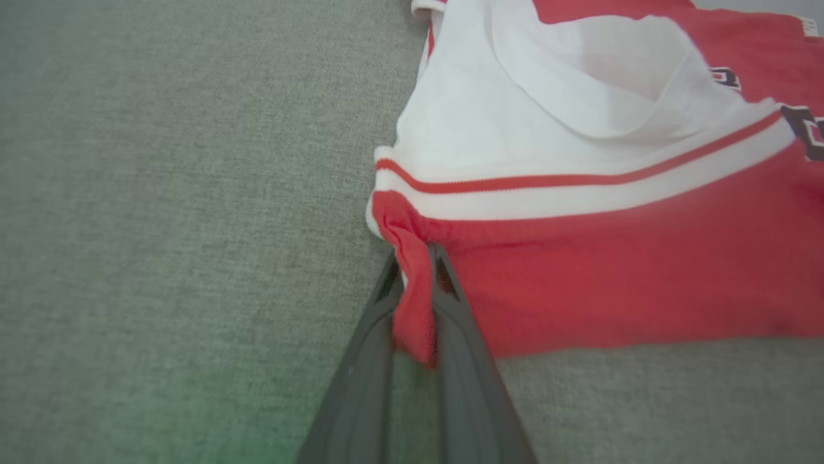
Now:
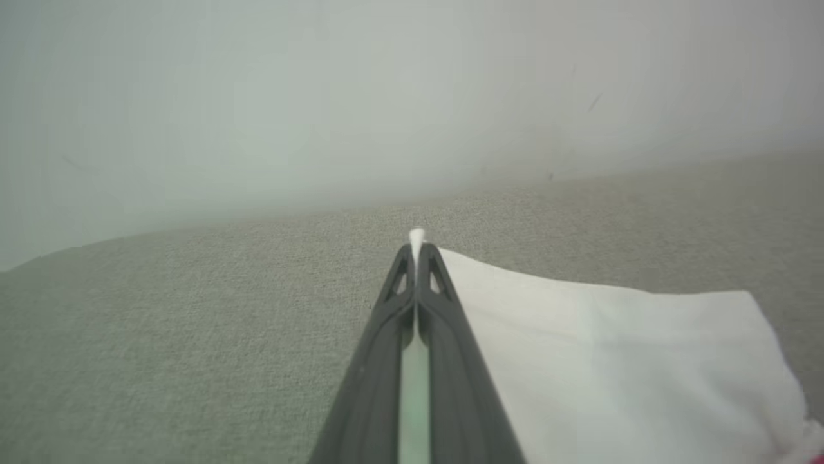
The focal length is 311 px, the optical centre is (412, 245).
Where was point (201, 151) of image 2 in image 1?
out of view
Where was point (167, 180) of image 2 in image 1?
out of view
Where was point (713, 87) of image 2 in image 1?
out of view
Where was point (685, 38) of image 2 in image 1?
out of view
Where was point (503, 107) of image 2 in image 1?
out of view
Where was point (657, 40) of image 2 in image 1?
out of view
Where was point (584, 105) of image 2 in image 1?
out of view
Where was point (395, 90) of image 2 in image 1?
out of view
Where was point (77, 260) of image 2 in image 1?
out of view
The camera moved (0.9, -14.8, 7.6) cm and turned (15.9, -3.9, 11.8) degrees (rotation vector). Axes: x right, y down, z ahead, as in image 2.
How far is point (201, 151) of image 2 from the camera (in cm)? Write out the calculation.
Match in image 1: out of view, so can't triangulate
Depth by eye ≈ 31.8 cm
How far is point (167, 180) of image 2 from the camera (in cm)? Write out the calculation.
Match in image 1: out of view, so can't triangulate
Depth by eye ≈ 33.5 cm
